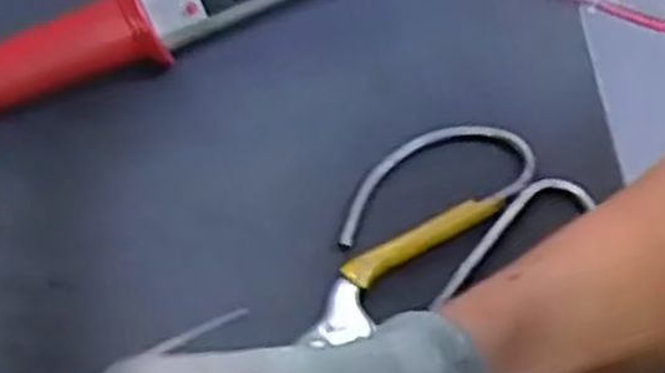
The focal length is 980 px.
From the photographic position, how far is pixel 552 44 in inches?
17.74

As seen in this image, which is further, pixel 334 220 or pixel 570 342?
pixel 334 220

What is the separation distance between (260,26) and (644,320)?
0.796 ft

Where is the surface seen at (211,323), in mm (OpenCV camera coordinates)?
(-48, 55, 402)

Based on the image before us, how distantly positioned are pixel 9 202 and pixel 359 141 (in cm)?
15.4

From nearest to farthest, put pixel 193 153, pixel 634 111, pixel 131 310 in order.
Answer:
pixel 131 310, pixel 193 153, pixel 634 111

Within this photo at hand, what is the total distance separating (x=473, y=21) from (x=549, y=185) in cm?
10.3

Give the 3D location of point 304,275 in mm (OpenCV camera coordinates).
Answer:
(-11, 37, 407)

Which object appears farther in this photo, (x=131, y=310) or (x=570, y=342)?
(x=131, y=310)

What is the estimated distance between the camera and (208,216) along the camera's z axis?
1.419 ft

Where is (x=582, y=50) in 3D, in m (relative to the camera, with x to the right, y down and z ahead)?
(0.115, -0.063, 0.447)

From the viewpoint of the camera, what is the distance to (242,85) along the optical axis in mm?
466

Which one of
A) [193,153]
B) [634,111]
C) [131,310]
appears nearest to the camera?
[131,310]

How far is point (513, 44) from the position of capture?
457 millimetres

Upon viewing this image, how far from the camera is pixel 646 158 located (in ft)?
4.450

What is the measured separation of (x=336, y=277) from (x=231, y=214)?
62 millimetres

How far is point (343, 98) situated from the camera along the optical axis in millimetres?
465

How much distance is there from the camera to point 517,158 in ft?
1.380

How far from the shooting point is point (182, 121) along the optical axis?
0.464 meters

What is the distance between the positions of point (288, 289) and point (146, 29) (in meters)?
0.136

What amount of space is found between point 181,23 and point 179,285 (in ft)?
0.400

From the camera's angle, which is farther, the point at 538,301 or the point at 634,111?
the point at 634,111

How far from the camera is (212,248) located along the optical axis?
1.382 ft
